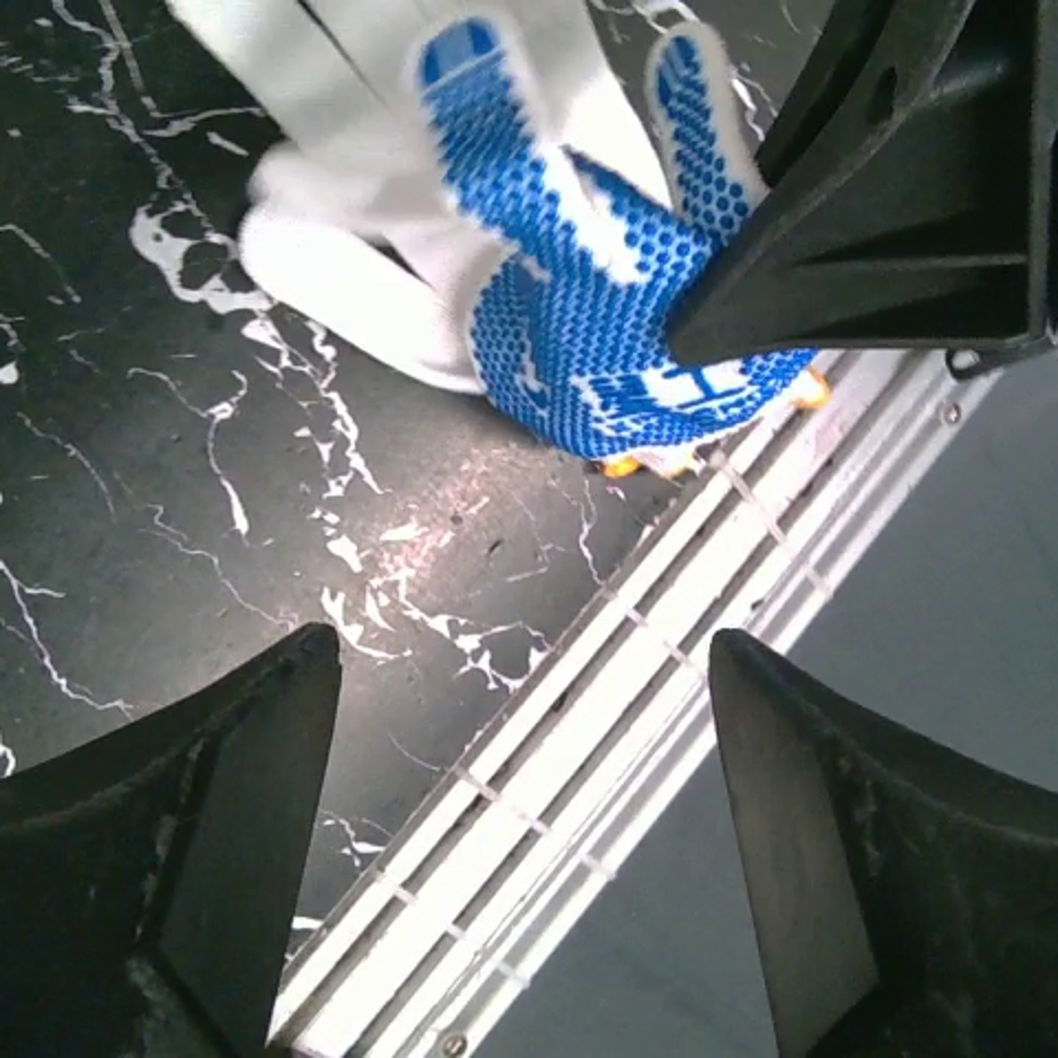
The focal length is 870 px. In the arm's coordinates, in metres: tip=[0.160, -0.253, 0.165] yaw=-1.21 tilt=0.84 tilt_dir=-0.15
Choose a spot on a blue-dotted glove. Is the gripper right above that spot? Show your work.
Blue-dotted glove: at (596, 270)
Spot straight below the gripper: (305, 526)
Offset right in the picture ≈ 0.044 m
Offset up in the picture ≈ 0.071 m
Picture right, in the arm's axes = (cos(yaw), sin(yaw)) = (cos(-1.21), sin(-1.21)) = (0.353, -0.936)
Picture up, in the arm's axes = (-sin(yaw), cos(yaw)) = (0.936, 0.353)
Move = offset right · picture right + offset up · picture up = 0.044 · (0.353, -0.936) + 0.071 · (0.936, 0.353) = (0.082, -0.016) m
Target = tip + move = (0.160, -0.253) + (0.082, -0.016) = (0.242, -0.269) m
Length of the move = √(0.082² + (-0.016)²) = 0.084 m
Lined up (within 0.02 m)? 0.084 ≥ 0.02, so no
